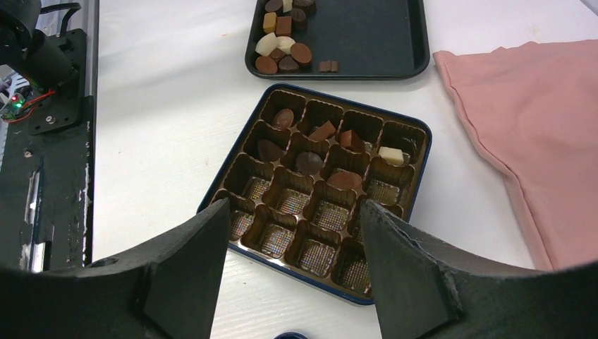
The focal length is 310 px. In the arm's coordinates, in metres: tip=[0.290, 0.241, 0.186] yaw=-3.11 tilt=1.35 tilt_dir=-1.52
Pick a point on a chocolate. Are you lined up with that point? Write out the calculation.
Chocolate: at (308, 162)
Where the gripper would land if lowered straight down: (309, 264)
Error right in the image ≈ 0.001 m
Error up in the image ≈ 0.105 m
Image right, in the arm's axes = (cos(yaw), sin(yaw)) = (cos(-3.11), sin(-3.11)) = (-1.000, -0.032)
Image up, in the arm's axes = (-sin(yaw), cos(yaw)) = (0.032, -1.000)
Move = error right · image right + error up · image up = 0.001 · (-1.000, -0.032) + 0.105 · (0.032, -1.000) = (0.002, -0.105) m
Target = tip + move = (0.290, 0.241) + (0.002, -0.105) = (0.292, 0.136) m
Distance to move = √(0.002² + (-0.105)²) = 0.105 m
Lined up (within 0.02 m)? 0.105 ≥ 0.02, so no
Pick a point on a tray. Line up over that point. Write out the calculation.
Tray: at (310, 241)
Where the gripper would land if lowered straight down: (309, 264)
Error right in the image ≈ 0.001 m
Error up in the image ≈ 0.022 m
Image right, in the arm's axes = (cos(yaw), sin(yaw)) = (cos(-3.11), sin(-3.11)) = (-1.000, -0.032)
Image up, in the arm's axes = (-sin(yaw), cos(yaw)) = (0.032, -1.000)
Move = error right · image right + error up · image up = 0.001 · (-1.000, -0.032) + 0.022 · (0.032, -1.000) = (0.000, -0.022) m
Target = tip + move = (0.290, 0.241) + (0.000, -0.022) = (0.290, 0.219) m
Distance to move = √(0.000² + (-0.022)²) = 0.022 m
Already lined up (within 0.02 m)? 0.022 ≥ 0.02, so no
